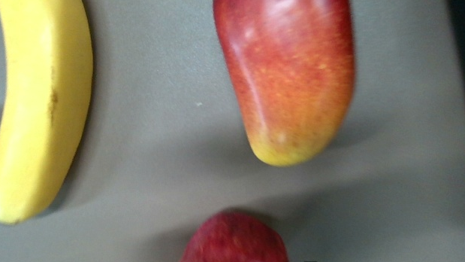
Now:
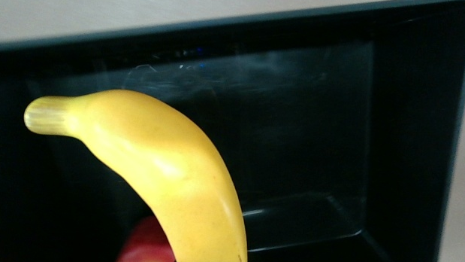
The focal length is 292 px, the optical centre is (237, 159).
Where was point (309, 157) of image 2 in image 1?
out of view
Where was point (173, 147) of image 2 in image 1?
out of view
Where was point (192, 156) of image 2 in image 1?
out of view
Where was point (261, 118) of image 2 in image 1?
out of view
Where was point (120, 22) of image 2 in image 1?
out of view
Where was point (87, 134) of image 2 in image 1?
out of view
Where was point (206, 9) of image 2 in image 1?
out of view
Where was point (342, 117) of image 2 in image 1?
out of view
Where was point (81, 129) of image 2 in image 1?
out of view
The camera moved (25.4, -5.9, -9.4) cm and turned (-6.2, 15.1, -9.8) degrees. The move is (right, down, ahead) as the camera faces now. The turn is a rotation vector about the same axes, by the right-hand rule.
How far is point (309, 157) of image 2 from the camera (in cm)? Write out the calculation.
Same point in image 1: out of view, so can't triangulate
Estimated depth: about 30.2 cm
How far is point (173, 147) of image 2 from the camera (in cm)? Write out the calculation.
Same point in image 1: out of view, so can't triangulate
Estimated depth: about 11.6 cm
